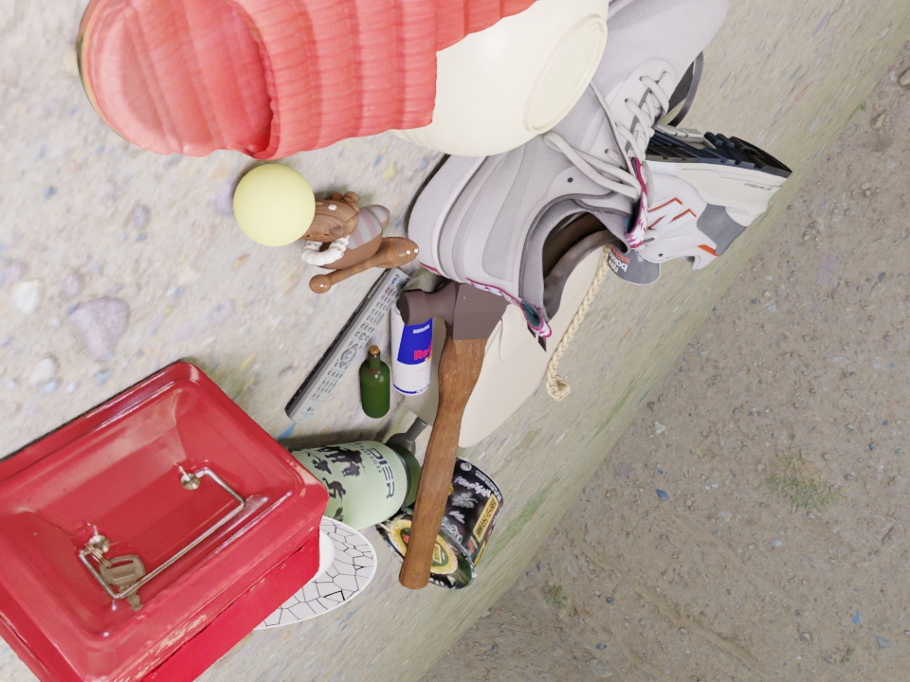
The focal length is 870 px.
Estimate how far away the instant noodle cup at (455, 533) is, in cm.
105.2
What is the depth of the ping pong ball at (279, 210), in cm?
42.6
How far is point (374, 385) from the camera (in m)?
0.699
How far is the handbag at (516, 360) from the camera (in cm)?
79.4
